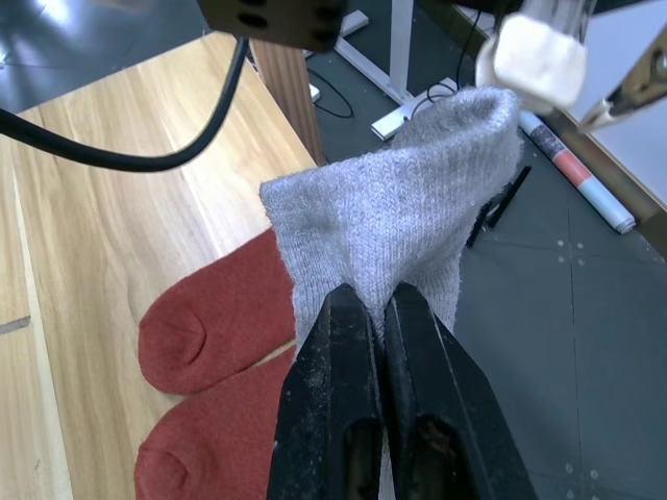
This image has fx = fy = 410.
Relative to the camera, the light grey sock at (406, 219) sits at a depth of 86 mm.
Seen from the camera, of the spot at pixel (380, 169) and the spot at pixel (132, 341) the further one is the spot at pixel (132, 341).
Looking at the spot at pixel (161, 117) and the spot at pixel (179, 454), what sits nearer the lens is the spot at pixel (179, 454).
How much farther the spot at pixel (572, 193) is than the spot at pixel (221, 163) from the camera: 673 mm.
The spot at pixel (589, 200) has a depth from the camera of 996 mm.
